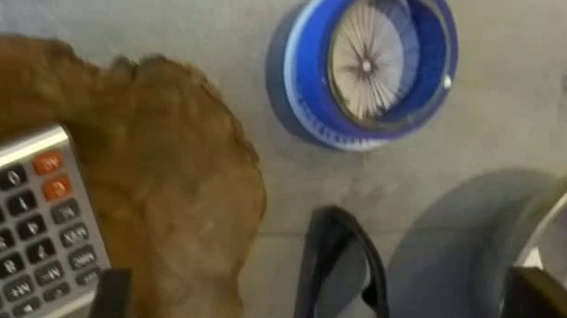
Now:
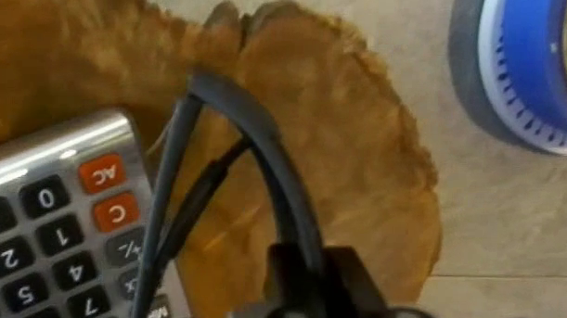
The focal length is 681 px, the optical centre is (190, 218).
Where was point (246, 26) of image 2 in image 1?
[134, 70]
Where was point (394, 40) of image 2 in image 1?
[231, 79]
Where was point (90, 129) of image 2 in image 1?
[39, 134]
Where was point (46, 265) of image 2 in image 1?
[13, 223]
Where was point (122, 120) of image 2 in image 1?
[60, 128]
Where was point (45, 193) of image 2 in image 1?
[12, 174]
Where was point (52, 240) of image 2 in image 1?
[17, 206]
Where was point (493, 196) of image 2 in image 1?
[306, 179]
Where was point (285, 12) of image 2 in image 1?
[157, 61]
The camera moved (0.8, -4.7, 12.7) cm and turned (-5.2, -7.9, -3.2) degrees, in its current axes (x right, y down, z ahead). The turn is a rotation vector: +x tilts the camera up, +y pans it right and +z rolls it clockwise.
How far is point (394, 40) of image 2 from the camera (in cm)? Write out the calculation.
Match in image 1: (231, 79)
Lens distortion: small
Without the rotation = (231, 79) rotated by (5.2, 7.9, 3.2) degrees = (339, 15)
Shift in x = 339 - 394 = -55 px
Pixels from centre = 339 - 190 = 149 px
Depth = (focal length * move right - pixels from centre * move ahead) / shift = (681 * 0.8 - 149 * 12.7) / (-55) = (544.8 - 1892.3) / (-55) = -1347.5 / (-55) = 24.5 cm
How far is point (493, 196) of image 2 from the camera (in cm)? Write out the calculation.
Match in image 1: (306, 179)
Lens distortion: small
Without the rotation = (306, 179) rotated by (5.2, 7.9, 3.2) degrees = (411, 124)
Shift in x = 411 - 493 = -82 px
Pixels from centre = 411 - 190 = 221 px
Depth = (focal length * move right - pixels from centre * move ahead) / shift = (681 * 0.8 - 221 * 12.7) / (-82) = (544.8 - 2806.7) / (-82) = -2261.9 / (-82) = 27.6 cm
